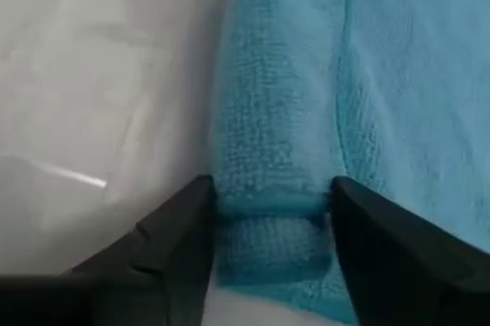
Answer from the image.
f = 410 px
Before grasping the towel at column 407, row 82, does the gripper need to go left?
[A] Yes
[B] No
[B] No

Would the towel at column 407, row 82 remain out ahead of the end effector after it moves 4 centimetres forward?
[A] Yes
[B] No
[A] Yes

